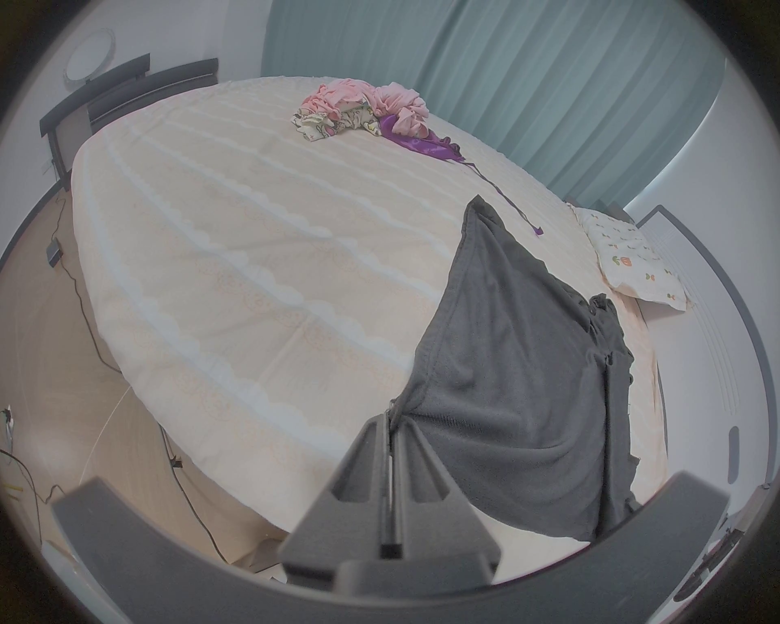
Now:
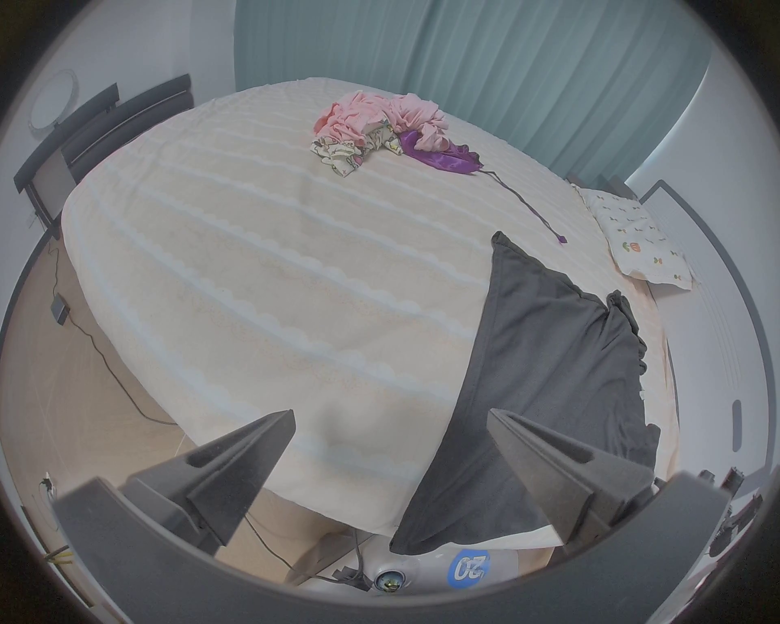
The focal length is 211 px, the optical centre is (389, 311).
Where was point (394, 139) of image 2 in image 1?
[373, 122]
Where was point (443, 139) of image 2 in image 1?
[421, 126]
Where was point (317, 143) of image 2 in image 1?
[297, 115]
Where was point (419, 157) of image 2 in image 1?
[395, 140]
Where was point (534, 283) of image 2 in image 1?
[488, 248]
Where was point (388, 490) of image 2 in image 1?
[217, 409]
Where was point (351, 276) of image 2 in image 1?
[273, 201]
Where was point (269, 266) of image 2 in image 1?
[209, 189]
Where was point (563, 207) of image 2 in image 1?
[549, 213]
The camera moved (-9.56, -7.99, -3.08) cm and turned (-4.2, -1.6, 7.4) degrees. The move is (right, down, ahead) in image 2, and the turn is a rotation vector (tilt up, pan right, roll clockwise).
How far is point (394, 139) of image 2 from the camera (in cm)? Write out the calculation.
Same point in image 1: (373, 122)
Lens distortion: too large to triangulate
Depth ≈ 38.9 cm
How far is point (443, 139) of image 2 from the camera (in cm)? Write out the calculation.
Same point in image 1: (421, 126)
Lens distortion: too large to triangulate
Depth ≈ 39.1 cm
